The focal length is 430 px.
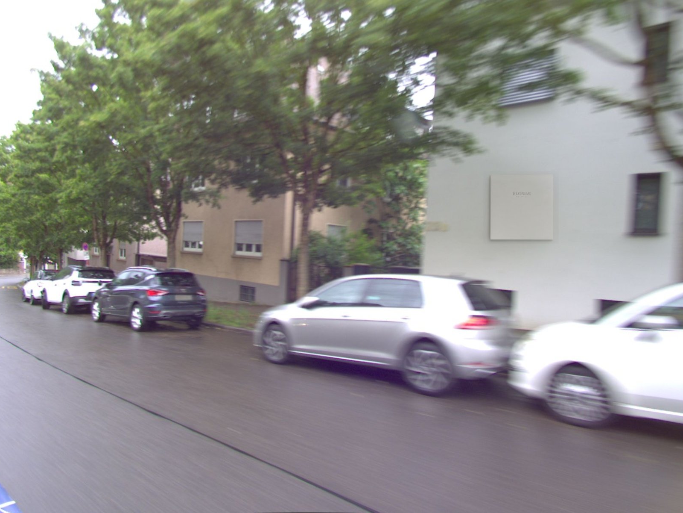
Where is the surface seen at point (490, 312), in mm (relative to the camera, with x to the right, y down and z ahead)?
(1752, 641, 5176)

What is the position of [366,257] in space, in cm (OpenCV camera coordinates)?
(85, 2, 1485)

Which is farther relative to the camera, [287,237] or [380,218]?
[380,218]

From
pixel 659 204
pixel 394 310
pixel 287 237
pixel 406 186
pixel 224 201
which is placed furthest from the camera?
pixel 406 186

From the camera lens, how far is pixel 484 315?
199 inches

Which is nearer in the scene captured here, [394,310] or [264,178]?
[394,310]

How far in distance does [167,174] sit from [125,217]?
177 inches

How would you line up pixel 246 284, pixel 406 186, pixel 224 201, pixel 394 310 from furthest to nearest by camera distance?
pixel 406 186 > pixel 224 201 > pixel 246 284 > pixel 394 310

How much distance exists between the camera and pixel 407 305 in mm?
5494

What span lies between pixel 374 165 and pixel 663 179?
5891 mm

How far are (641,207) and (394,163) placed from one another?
529 centimetres

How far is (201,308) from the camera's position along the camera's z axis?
34.1 ft

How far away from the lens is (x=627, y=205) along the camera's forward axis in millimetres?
9323

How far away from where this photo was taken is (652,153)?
911 cm

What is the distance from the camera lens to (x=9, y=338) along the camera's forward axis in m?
8.31

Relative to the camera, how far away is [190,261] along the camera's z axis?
20.6 m

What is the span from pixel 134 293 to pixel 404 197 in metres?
13.5

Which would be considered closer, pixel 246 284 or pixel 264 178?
pixel 264 178

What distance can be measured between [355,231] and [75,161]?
1198 cm

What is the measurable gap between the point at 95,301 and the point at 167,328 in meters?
2.63

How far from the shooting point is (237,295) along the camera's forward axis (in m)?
18.0

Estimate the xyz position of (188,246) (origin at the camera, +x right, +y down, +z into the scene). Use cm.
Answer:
(-834, -54, 2272)

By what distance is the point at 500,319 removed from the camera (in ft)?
17.0
